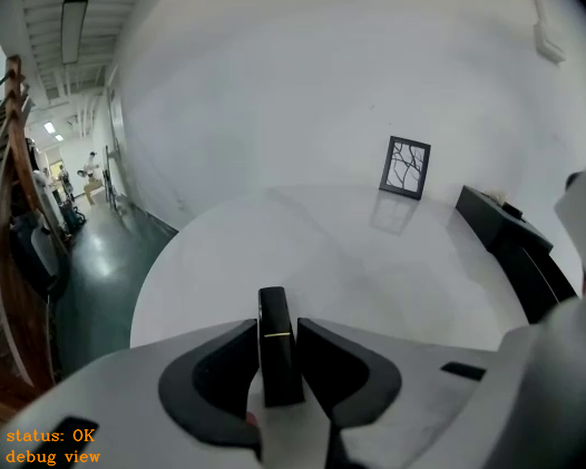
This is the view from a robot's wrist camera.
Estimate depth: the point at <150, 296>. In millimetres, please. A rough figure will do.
119
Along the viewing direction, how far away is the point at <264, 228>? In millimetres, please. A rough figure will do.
232
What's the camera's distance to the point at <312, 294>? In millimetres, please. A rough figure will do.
141
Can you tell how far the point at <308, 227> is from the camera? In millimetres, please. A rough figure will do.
239
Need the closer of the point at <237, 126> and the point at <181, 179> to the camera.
point at <237, 126>
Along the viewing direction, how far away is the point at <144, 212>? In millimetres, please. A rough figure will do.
1944
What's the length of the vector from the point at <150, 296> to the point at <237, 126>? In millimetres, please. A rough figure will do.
726
